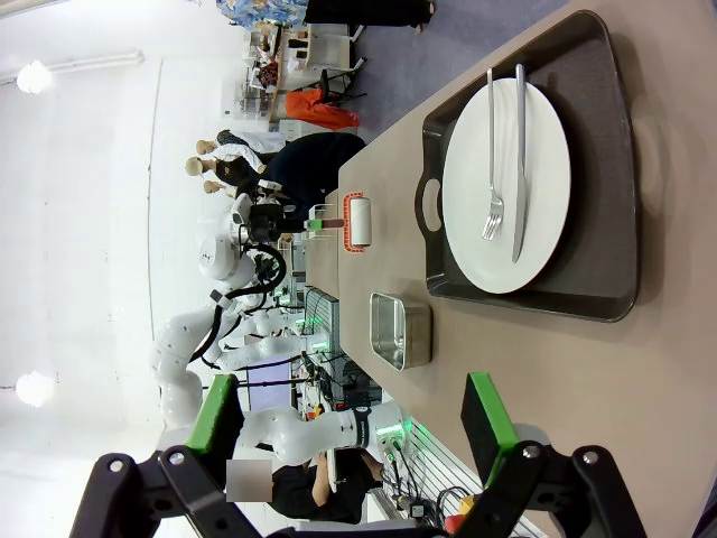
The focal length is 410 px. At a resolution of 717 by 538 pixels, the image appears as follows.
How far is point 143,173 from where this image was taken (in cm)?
385.6

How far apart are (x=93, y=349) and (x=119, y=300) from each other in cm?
65.0

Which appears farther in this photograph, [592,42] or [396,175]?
[396,175]

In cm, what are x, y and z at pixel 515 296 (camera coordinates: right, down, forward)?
(18.8, 2.5, 46.4)

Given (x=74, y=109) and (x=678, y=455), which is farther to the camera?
(x=74, y=109)

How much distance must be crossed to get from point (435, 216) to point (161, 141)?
417.1cm

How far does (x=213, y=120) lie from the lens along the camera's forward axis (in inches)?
159.21

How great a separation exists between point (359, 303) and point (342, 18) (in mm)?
2178

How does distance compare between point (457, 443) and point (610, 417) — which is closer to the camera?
point (610, 417)

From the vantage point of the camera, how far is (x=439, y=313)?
0.67 m

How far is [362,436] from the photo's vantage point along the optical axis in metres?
1.14

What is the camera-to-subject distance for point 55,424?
11.796ft

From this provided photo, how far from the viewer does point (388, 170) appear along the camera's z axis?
880 mm

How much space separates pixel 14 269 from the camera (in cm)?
342.1

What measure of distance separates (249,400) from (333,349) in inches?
48.87

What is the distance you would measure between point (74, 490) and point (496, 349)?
498.9 centimetres

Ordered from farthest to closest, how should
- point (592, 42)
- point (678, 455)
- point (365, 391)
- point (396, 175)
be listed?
1. point (365, 391)
2. point (396, 175)
3. point (592, 42)
4. point (678, 455)

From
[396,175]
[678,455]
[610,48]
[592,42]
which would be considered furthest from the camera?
[396,175]

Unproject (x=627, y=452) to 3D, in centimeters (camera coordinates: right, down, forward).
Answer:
(24.9, 16.4, 29.4)

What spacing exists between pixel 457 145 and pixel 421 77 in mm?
2380

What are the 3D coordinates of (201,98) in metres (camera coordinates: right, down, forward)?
(-1.769, -1.977, 3.980)

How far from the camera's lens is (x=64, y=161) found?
3.55m

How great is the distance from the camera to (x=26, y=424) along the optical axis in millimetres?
3454
